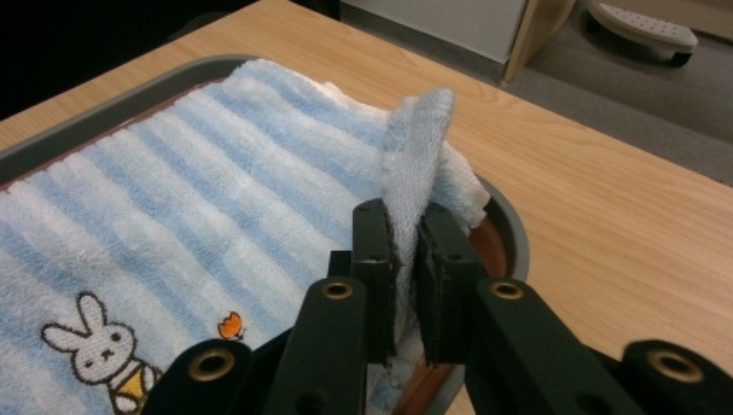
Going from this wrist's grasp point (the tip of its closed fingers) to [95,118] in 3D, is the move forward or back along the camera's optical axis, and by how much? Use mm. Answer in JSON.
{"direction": "forward", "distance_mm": 61}

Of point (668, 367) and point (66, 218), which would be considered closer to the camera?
point (668, 367)

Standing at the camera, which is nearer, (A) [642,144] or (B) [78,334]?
(B) [78,334]

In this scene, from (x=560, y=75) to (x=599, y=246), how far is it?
133.4 cm

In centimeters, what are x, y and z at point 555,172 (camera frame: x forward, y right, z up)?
(27.1, 13.8, 2.5)

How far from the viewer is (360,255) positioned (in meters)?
0.079

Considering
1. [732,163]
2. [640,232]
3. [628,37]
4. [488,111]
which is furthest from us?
[628,37]

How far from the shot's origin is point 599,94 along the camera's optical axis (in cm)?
127.6

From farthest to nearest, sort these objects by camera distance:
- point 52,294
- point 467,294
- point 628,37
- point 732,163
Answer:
1. point 628,37
2. point 732,163
3. point 52,294
4. point 467,294

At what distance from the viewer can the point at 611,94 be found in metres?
1.275

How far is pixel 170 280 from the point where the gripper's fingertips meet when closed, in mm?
72

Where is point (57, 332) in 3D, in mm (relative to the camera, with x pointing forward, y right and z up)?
(102, -84, -34)

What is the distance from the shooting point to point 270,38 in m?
0.380

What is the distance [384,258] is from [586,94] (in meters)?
1.470

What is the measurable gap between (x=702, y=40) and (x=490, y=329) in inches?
80.21

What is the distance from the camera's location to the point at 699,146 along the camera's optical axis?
1124 millimetres

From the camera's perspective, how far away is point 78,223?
0.112 metres

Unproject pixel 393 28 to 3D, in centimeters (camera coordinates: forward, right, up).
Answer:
(143.3, 10.5, 68.3)

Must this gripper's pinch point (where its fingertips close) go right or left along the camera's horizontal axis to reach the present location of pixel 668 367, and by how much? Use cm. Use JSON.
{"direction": "right", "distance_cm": 3.4}

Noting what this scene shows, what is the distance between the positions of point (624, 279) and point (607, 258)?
0.015m

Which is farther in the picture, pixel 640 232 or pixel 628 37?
pixel 628 37

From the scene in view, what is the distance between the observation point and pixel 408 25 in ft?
4.586

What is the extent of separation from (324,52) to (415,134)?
28.5 centimetres

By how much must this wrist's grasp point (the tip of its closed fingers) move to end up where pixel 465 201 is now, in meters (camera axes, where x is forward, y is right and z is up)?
(0.009, 0.023, 0.008)

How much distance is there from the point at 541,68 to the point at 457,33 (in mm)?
347

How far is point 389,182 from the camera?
0.358 feet

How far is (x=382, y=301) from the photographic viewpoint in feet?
0.253
